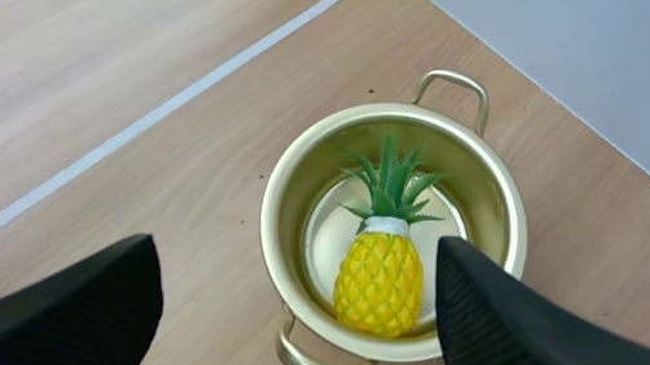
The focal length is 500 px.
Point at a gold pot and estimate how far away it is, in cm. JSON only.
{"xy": [306, 231], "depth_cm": 36.2}
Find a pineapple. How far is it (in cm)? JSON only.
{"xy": [378, 289], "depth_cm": 30.1}
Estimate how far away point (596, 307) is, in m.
0.351
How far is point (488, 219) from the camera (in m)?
0.332
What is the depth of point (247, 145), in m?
0.410
